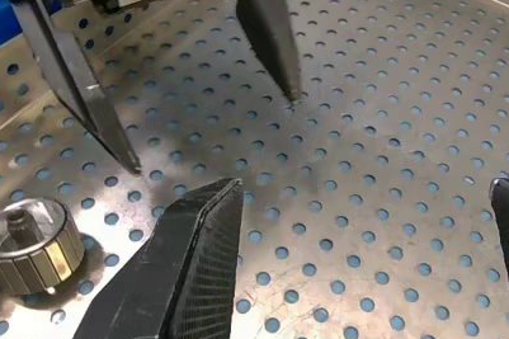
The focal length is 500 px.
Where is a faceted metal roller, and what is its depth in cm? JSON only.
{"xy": [28, 244], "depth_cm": 19.0}
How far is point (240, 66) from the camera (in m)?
0.30
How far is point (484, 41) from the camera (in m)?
0.34
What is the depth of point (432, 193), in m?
0.26
